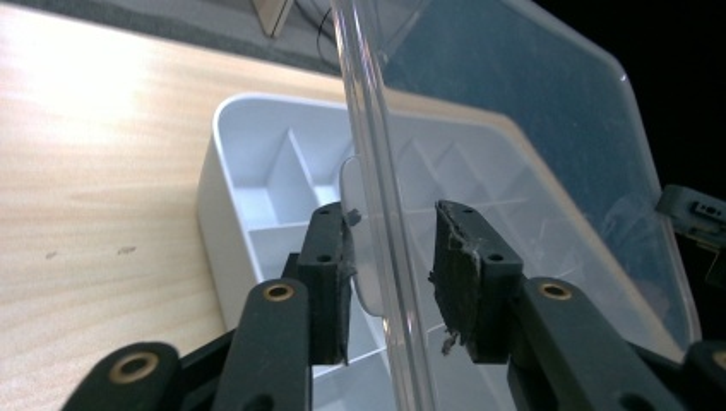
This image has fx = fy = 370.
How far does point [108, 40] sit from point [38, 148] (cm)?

Somewhere around 11.8 cm.

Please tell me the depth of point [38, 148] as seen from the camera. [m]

That's 0.214 m.

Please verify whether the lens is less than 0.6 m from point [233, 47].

no

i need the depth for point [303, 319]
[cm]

6.2 cm from the camera.

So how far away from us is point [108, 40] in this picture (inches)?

11.2 in, roughly.

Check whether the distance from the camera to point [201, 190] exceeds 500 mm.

no

